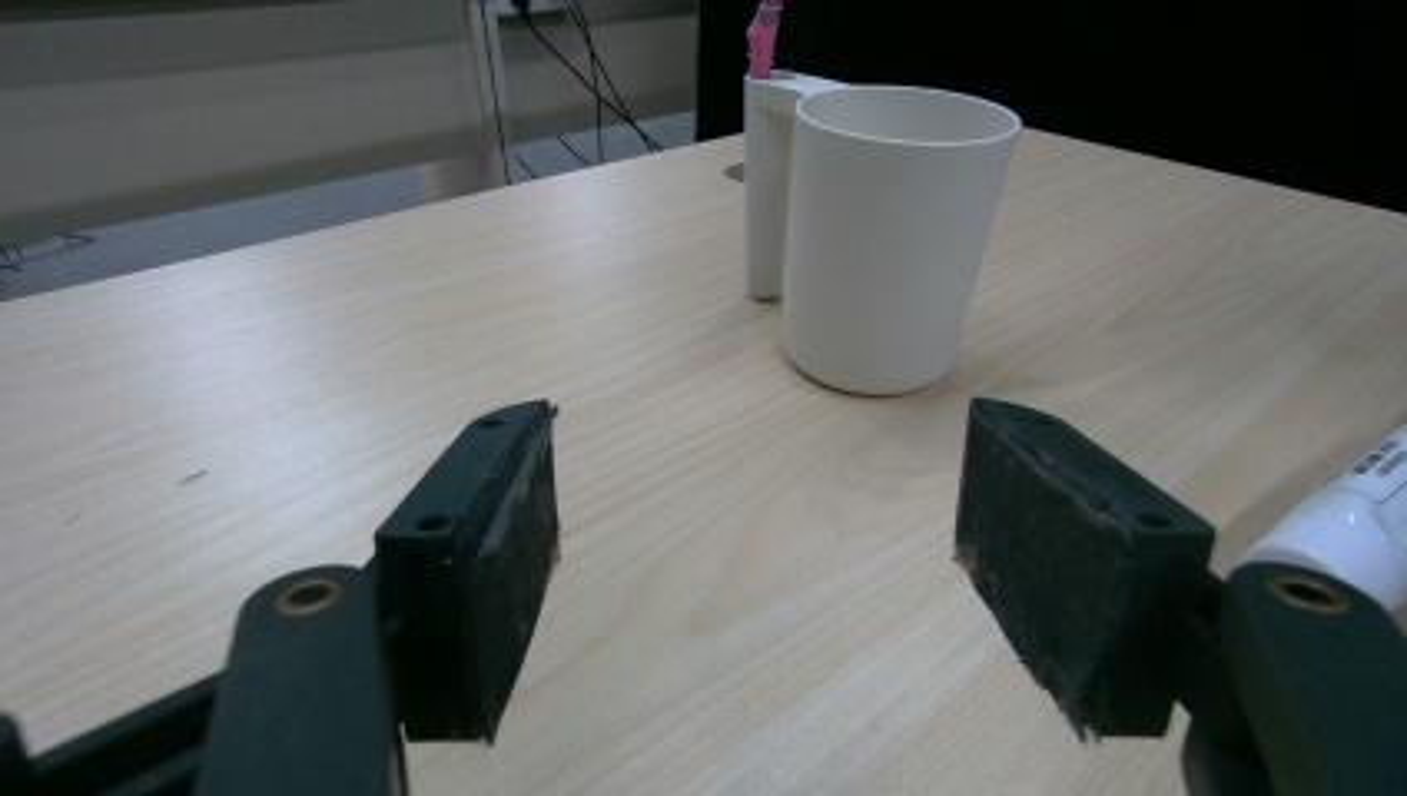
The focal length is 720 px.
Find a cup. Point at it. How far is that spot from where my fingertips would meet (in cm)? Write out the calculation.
Where the fingertips would meet: at (764, 446), depth ≈ 11.4 cm
Cup: at (897, 150), depth ≈ 21.9 cm
Forward = object depth − fingertip depth = 21.9 − 11.4 = 10.5 cm
Right of the fingertips ≈ 5.0 cm
Down from the fingertips ≈ -8.3 cm
Distance = √(forward² + right² + down²) = √(10.5² + 5.0² + (-8.3)²) = 14.3 cm
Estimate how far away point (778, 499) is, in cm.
23.2
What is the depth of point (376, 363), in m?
0.298
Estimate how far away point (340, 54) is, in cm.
141.9
